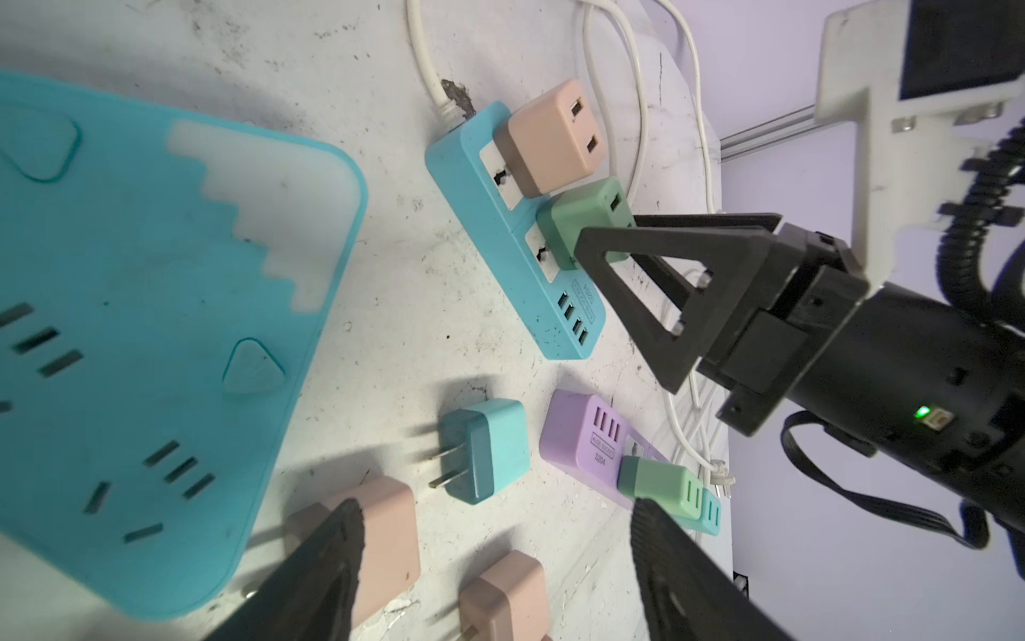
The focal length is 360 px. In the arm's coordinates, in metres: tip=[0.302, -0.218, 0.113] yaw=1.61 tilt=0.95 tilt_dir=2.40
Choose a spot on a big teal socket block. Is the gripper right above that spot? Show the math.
Big teal socket block: pixel (498, 236)
Where the gripper would land: (347, 462)
Offset right in the picture ≈ 0.069 m
Offset up in the picture ≈ 0.110 m
Picture right, in the arm's axes = (cos(yaw), sin(yaw)) = (cos(1.61), sin(1.61)) = (-0.039, 0.999)
Picture up, in the arm's axes = (-sin(yaw), cos(yaw)) = (-0.999, -0.039)
Move = offset right · picture right + offset up · picture up = 0.069 · (-0.039, 0.999) + 0.110 · (-0.999, -0.039) = (-0.113, 0.065) m
New position = tip + move = (0.302, -0.218) + (-0.113, 0.065) = (0.189, -0.153) m
Length of the move = √((-0.113)² + 0.065²) = 0.130 m
Lined up (within 0.02 m)? 0.130 ≥ 0.02, so no
